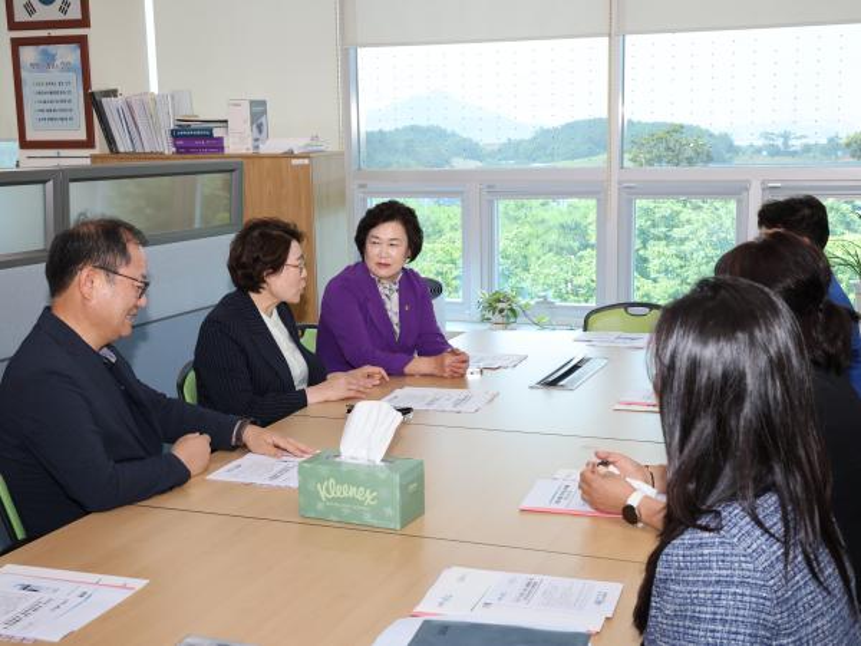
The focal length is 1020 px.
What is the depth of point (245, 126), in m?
5.51
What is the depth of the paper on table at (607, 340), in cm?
418.4
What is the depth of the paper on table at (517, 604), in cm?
175.6
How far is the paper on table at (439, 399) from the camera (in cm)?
323.8
